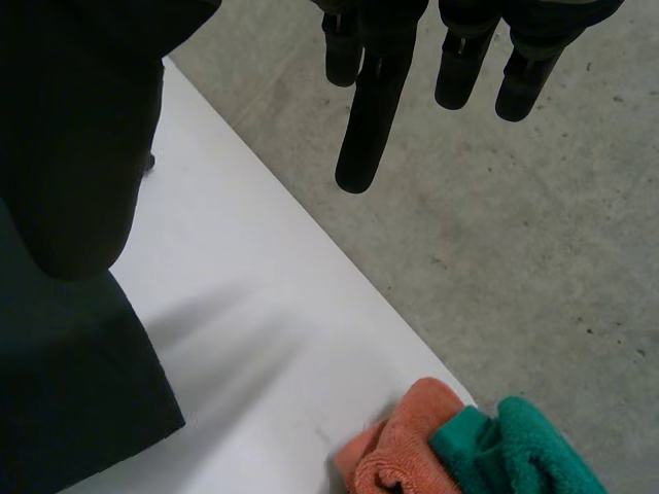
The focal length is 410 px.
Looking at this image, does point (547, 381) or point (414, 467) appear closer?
point (414, 467)

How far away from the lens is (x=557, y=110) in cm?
57.7

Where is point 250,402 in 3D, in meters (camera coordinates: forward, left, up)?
(0.294, 0.055, -0.116)

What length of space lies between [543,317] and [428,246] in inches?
8.14

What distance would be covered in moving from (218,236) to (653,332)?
631 mm

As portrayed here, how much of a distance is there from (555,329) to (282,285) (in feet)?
1.476

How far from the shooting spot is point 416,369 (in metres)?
0.573

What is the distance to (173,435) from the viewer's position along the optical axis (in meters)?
0.233

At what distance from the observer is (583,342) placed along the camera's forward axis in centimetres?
61.9

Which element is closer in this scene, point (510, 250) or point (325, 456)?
point (325, 456)

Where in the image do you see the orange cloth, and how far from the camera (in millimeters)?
(396, 453), 250 millimeters

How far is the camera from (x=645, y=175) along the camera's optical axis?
56.0 cm

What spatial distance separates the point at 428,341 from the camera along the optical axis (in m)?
0.689

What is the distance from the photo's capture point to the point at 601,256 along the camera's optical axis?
59.2 cm

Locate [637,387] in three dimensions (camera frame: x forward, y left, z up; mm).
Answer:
(608, -472, -218)

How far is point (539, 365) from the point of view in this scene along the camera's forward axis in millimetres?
644

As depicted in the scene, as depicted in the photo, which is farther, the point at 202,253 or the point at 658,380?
the point at 658,380

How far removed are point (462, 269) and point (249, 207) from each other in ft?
1.156
